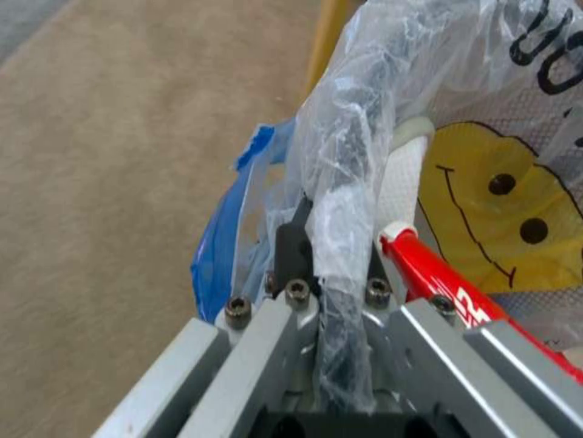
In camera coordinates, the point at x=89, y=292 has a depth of 41.7 centimetres.
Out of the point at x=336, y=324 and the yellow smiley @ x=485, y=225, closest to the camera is the point at x=336, y=324.
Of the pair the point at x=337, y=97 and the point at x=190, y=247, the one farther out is the point at x=190, y=247.
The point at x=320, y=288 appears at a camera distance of 10.0 centimetres.
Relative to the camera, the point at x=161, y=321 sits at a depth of 40.5 centimetres.
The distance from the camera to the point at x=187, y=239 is 47.5 centimetres.
